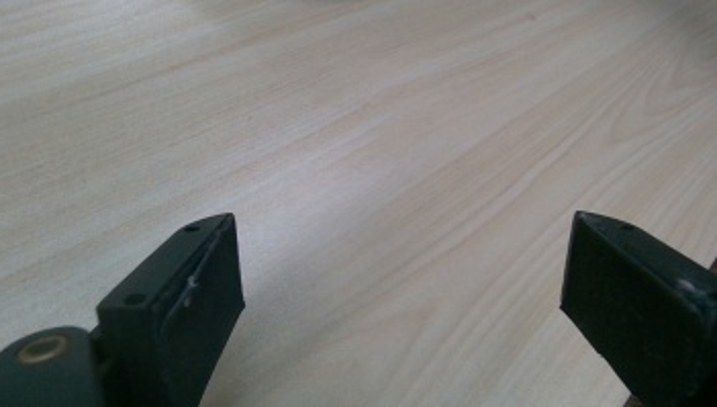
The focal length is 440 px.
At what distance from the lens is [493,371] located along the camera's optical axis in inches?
5.76

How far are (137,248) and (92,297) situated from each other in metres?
0.02

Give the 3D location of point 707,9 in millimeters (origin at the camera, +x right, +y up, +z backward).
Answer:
(256, 142, -324)

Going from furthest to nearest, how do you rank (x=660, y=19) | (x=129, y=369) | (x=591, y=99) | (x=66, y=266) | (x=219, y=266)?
(x=660, y=19) → (x=591, y=99) → (x=66, y=266) → (x=219, y=266) → (x=129, y=369)

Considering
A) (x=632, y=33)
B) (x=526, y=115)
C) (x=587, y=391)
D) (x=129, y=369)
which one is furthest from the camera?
(x=632, y=33)

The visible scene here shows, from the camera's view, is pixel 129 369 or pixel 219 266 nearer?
pixel 129 369

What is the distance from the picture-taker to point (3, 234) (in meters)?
0.12

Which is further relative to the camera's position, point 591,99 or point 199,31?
point 591,99

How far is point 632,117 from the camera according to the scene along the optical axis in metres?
0.23

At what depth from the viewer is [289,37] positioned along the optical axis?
18.1cm

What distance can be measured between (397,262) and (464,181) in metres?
0.05

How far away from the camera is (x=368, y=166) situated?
166 millimetres

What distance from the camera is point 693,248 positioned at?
0.20 metres

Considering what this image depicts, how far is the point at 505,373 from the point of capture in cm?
14.7

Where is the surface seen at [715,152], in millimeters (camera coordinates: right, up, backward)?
(199, 28, -244)

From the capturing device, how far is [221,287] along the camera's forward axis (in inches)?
3.41

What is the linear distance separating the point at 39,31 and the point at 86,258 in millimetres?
83

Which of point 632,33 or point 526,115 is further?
point 632,33

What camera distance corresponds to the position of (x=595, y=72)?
241mm

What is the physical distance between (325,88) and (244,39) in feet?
0.12

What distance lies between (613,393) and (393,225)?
100 millimetres

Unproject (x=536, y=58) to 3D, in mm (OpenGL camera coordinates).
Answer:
(92, 75, -229)

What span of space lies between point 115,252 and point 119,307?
73 millimetres
